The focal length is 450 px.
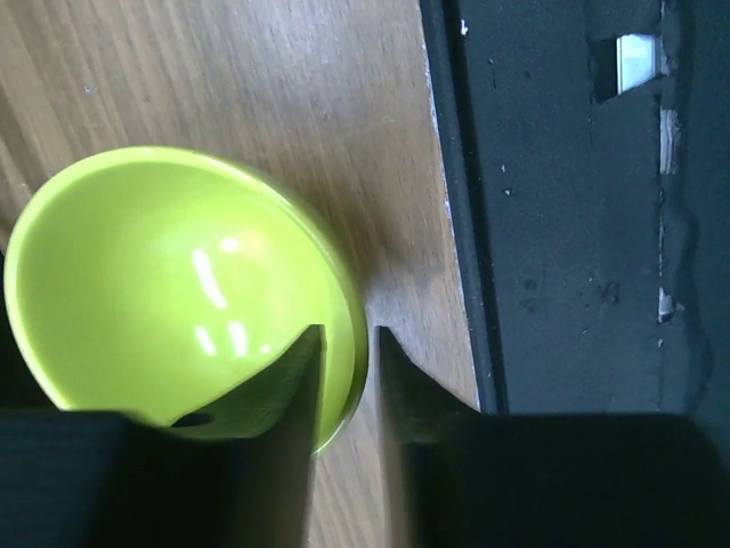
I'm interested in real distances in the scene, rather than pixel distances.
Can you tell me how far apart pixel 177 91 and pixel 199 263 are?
6.4cm

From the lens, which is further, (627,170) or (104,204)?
(627,170)

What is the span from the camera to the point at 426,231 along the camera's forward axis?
6.75 inches

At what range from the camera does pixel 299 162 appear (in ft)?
0.551

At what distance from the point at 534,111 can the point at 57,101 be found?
0.584 feet

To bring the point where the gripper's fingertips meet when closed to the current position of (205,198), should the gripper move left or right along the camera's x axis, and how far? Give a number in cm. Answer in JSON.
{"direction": "left", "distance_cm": 4.7}

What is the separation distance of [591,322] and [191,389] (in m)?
0.158

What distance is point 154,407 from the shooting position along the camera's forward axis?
0.161 meters

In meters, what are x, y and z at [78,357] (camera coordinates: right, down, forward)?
(-0.098, 0.026, 0.149)

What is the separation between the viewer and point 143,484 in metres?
0.041

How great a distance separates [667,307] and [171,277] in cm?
18.8

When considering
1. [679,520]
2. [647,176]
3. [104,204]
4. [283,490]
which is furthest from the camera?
[647,176]

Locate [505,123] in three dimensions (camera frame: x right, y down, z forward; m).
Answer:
(0.048, -0.054, 0.154)

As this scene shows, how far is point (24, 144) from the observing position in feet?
0.584

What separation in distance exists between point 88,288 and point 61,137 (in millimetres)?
70

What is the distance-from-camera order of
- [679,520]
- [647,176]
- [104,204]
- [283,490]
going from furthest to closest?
[647,176] > [104,204] > [283,490] > [679,520]

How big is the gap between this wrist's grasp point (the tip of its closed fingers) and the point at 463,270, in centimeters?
5.6

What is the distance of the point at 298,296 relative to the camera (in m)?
0.165

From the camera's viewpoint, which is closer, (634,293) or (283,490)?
(283,490)

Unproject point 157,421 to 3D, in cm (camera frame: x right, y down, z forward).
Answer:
(-7.5, 5.1, 15.8)

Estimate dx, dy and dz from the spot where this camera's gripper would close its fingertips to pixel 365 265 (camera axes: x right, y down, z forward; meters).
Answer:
(0.005, -0.024, 0.030)

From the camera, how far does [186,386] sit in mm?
170

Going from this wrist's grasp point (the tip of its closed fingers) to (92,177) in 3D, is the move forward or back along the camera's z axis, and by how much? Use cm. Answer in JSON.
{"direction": "back", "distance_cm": 3.0}

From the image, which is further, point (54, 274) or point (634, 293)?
point (634, 293)

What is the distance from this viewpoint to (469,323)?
0.183m

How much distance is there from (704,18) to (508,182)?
0.241 feet

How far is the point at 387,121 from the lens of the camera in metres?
0.159
